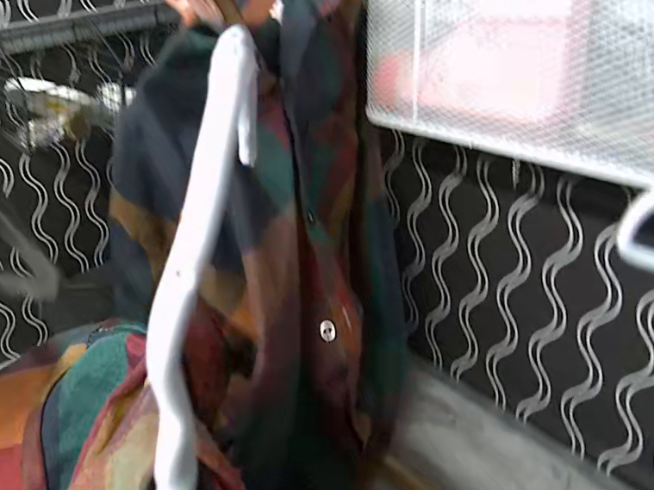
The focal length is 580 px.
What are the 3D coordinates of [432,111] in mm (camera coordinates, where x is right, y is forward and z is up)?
(79, 501, 102)

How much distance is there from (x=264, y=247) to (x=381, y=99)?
206 millimetres

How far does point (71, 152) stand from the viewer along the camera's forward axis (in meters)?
0.753

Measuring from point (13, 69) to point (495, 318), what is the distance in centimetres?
62.9

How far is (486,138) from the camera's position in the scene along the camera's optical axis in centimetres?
47.5

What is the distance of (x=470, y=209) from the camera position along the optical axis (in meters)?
0.675

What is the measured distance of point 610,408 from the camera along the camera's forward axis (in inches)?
24.82

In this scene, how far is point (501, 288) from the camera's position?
0.674m

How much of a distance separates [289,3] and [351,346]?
0.264 metres

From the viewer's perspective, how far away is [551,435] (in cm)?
67.8

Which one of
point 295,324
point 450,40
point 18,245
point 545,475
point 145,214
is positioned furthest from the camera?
point 545,475

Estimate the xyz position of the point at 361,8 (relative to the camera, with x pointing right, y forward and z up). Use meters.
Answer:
(0.025, 0.529, 0.196)

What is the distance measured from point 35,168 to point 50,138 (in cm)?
16.3

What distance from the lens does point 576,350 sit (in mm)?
637

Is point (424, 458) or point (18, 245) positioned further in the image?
point (424, 458)

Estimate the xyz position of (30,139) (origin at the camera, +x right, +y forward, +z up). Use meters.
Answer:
(-0.323, 0.575, 0.109)

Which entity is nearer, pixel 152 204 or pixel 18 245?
pixel 18 245

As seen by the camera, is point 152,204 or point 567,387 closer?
point 152,204

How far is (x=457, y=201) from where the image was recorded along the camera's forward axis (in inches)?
26.92

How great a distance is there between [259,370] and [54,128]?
14.79 inches

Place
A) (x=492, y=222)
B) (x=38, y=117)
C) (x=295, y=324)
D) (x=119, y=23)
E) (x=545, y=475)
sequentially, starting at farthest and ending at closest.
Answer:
(x=119, y=23) → (x=492, y=222) → (x=545, y=475) → (x=38, y=117) → (x=295, y=324)

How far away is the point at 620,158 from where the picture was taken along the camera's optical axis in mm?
431

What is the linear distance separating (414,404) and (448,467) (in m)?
0.085
